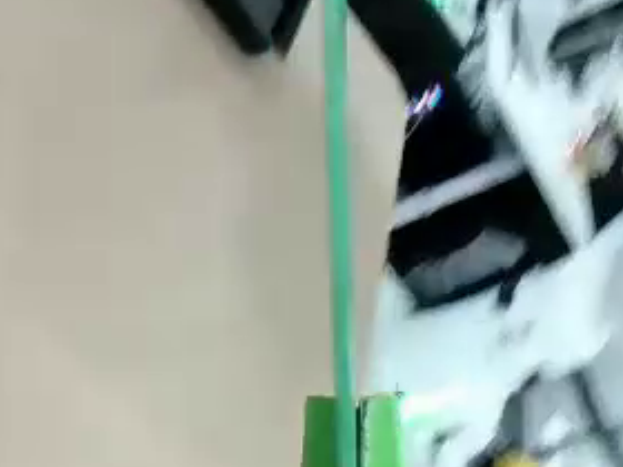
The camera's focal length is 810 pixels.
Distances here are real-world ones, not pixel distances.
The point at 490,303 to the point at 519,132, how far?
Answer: 116.5 centimeters
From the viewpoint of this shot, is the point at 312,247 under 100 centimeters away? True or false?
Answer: true
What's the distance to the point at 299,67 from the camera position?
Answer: 72.0 centimeters
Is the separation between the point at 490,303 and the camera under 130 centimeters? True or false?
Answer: true
